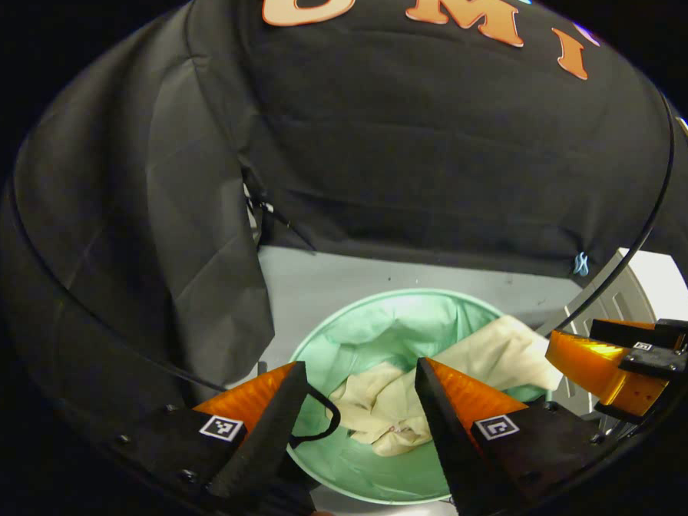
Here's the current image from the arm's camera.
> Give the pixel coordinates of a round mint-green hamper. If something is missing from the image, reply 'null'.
(360, 340)
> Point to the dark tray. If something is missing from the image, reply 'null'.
null
